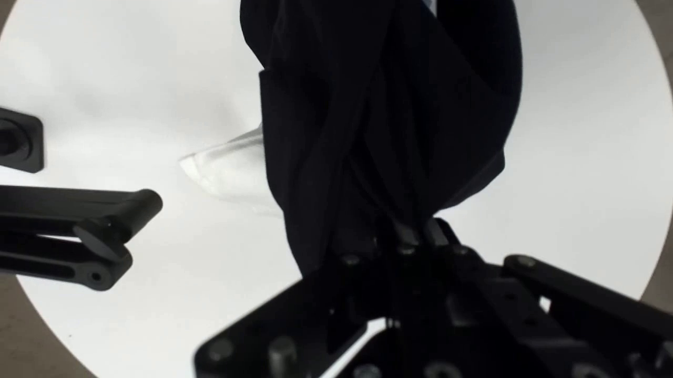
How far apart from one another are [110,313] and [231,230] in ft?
0.82

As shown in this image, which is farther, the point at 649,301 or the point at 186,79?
the point at 649,301

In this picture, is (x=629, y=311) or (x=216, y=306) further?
(x=216, y=306)

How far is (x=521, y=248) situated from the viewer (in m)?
0.50

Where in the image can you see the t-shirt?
[378,121]

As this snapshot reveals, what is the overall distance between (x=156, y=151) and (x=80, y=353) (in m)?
0.38

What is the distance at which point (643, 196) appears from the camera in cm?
46.5

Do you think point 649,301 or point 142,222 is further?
point 649,301

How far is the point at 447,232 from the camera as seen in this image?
5.80 inches

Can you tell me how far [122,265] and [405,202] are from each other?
0.749 feet

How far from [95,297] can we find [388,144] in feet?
1.96

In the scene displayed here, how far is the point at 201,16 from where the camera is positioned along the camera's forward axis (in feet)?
1.40

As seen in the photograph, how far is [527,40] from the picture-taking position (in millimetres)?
415

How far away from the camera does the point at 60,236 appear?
28.1cm

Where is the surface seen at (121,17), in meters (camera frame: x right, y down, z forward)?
(-0.244, -0.195, 0.434)

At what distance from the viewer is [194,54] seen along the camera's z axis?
0.44 m

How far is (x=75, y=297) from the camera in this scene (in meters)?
0.58

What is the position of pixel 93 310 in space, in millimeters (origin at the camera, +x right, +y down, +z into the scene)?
(-371, 182, 586)
